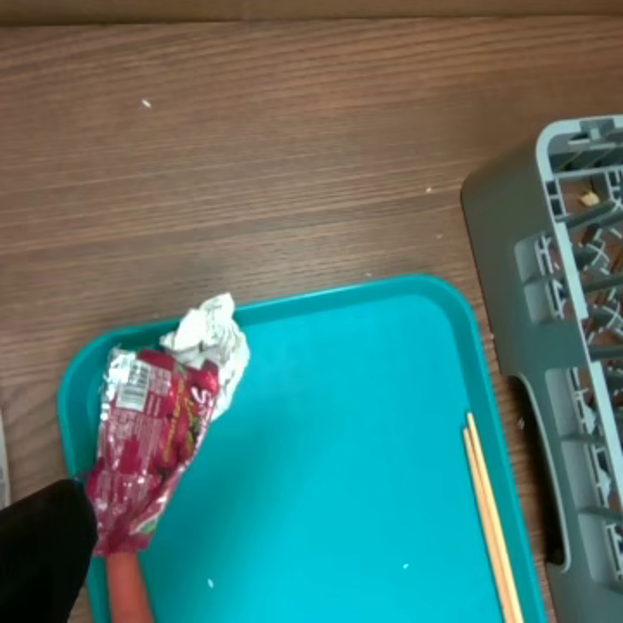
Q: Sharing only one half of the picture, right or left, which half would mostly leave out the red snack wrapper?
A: right
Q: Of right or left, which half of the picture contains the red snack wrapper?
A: left
